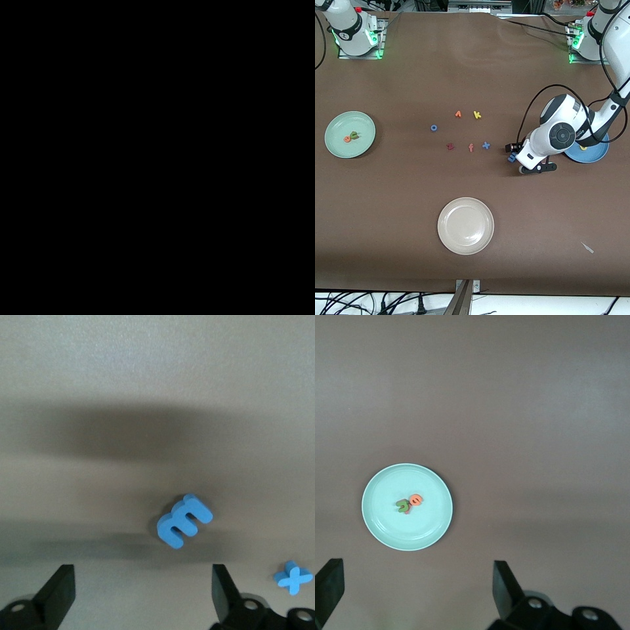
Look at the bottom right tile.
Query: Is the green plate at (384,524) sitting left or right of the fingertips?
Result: left
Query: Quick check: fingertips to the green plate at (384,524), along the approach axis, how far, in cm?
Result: approximately 41.0 cm
